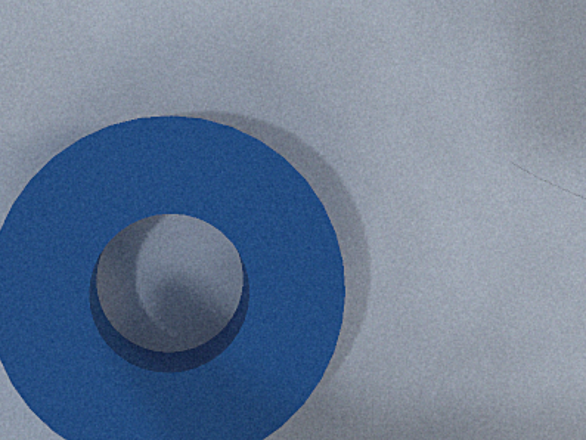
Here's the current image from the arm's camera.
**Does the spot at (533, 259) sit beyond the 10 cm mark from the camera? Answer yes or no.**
yes

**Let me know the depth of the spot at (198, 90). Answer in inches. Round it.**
The estimated depth of the spot at (198, 90) from the camera is 8 in.

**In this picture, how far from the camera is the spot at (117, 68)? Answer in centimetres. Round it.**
The camera sees the spot at (117, 68) at a depth of 21 cm.

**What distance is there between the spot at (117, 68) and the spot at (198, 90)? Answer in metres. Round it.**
The straight-line distance between the spot at (117, 68) and the spot at (198, 90) is 0.02 m.

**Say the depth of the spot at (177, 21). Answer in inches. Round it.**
From the viewpoint of this photo, the spot at (177, 21) is 8 in away.

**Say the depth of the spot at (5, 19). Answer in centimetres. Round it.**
In this image, the depth of the spot at (5, 19) is roughly 21 cm.

